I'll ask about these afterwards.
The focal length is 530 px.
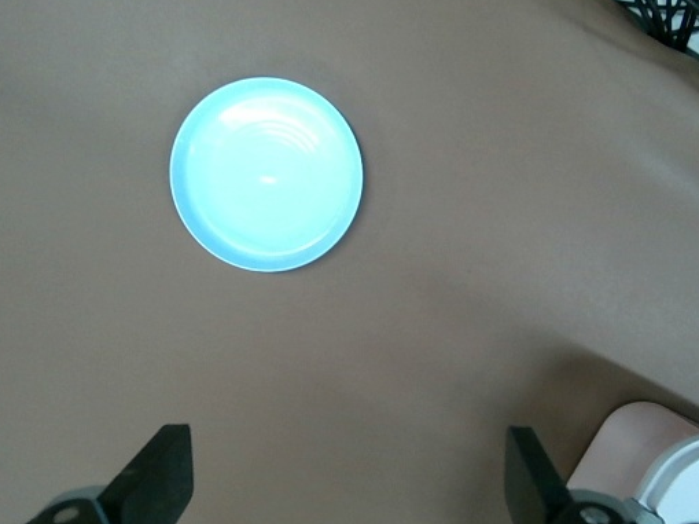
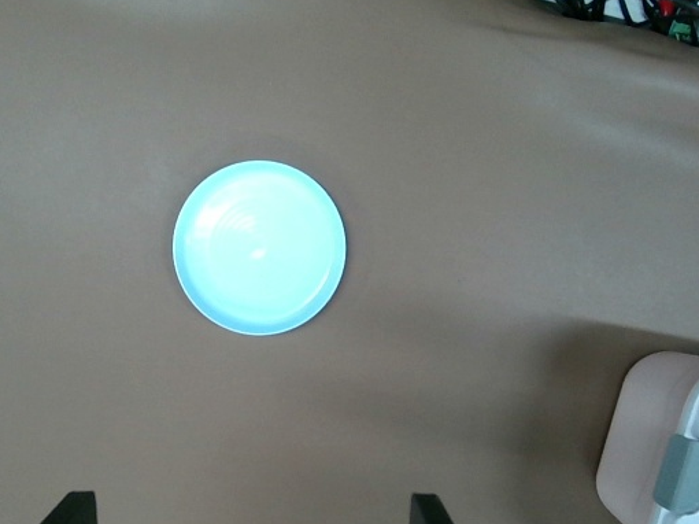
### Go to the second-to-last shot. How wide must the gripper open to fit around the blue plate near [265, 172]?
18.7 cm

